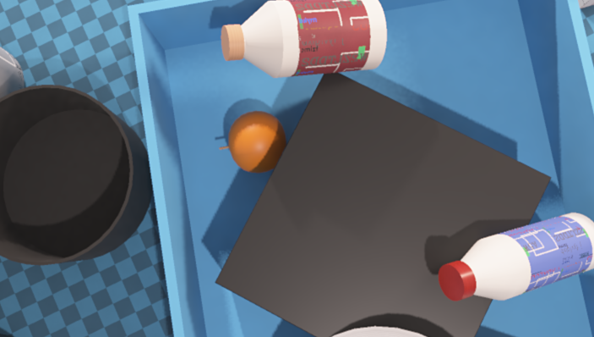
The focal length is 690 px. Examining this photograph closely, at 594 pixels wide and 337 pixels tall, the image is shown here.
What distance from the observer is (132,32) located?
624mm

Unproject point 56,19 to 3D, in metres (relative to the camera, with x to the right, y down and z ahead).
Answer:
(-0.267, -0.165, 0.752)

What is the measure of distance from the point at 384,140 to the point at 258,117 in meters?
0.131

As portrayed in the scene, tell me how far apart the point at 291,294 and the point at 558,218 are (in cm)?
24.5

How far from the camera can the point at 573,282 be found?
2.317ft

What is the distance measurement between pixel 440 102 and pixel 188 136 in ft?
0.886

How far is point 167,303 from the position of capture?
714 mm

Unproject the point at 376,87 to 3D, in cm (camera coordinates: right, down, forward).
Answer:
(8.4, -8.6, 73.3)

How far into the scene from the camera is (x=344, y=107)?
0.630 m

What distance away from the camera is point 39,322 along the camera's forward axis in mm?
714

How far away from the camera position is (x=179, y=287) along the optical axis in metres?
0.606

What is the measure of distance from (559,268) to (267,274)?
9.76 inches

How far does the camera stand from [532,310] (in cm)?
70.4

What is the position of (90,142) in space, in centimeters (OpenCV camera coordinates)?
(-22.1, -2.8, 73.1)

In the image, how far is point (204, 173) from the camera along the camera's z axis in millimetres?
726

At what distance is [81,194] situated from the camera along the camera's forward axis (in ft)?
2.377
